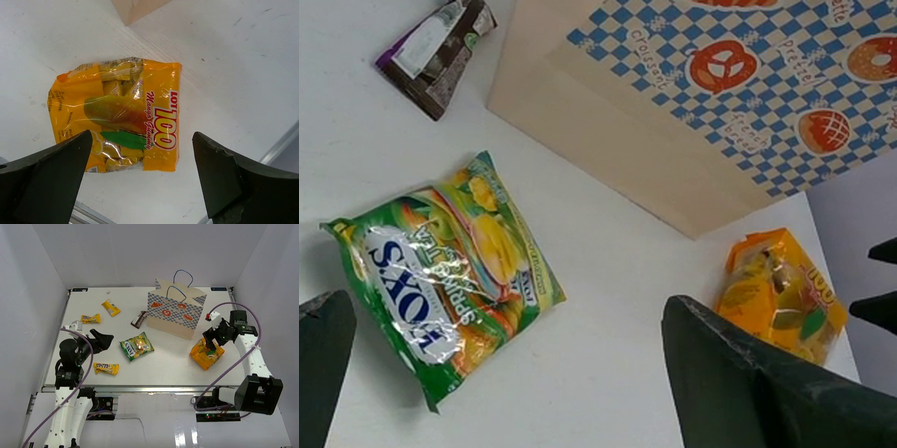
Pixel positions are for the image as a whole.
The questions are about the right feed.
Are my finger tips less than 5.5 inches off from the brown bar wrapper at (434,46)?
No
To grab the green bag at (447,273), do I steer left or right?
Left
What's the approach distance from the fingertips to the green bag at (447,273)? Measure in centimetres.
14.2 centimetres
